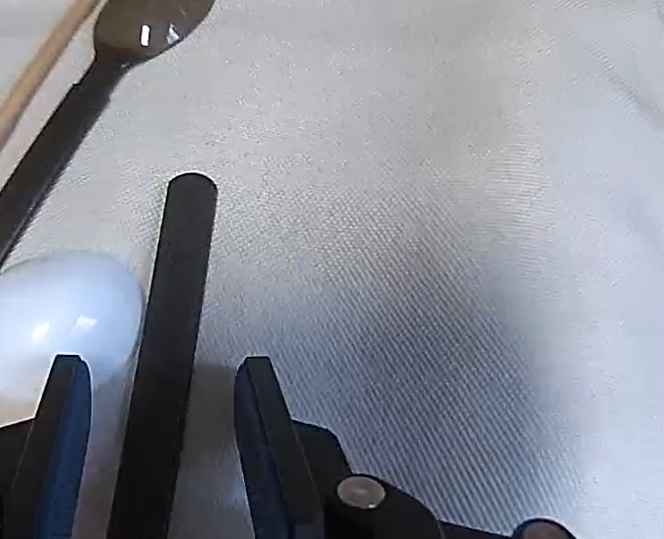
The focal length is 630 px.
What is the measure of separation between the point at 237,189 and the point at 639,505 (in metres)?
0.121

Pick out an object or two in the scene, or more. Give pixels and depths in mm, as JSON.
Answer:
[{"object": "black spoon", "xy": [165, 387], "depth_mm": 125}, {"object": "white spoon", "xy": [2, 347], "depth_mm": 120}]

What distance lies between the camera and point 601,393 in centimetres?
13.0

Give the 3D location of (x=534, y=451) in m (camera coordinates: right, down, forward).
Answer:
(0.044, 0.038, 0.125)

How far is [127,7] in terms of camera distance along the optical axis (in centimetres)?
17.0

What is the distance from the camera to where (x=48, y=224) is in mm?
143

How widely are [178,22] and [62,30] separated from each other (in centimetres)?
3.7

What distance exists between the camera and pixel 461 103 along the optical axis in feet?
0.520

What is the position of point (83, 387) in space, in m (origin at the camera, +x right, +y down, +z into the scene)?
(-0.045, 0.023, 0.107)

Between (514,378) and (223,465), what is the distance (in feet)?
0.210

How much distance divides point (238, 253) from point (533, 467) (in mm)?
82

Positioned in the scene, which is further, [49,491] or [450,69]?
[450,69]

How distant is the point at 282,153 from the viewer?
154mm

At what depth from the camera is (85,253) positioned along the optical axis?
13.7 centimetres

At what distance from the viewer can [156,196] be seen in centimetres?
14.8

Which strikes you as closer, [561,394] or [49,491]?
[49,491]

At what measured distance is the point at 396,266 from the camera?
142mm

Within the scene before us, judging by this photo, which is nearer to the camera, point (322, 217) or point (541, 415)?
point (541, 415)
